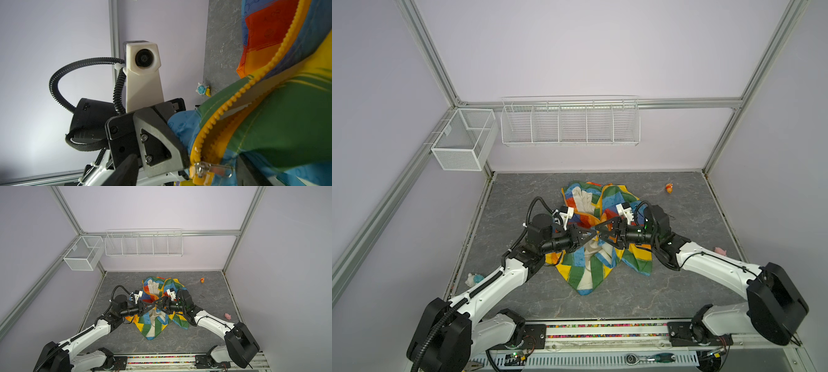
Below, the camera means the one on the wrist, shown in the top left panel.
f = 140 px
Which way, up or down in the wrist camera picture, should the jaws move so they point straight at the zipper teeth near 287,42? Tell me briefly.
Direction: up.
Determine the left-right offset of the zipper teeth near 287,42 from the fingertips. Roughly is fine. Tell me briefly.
6 cm right.
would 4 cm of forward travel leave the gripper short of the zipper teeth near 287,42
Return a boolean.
False
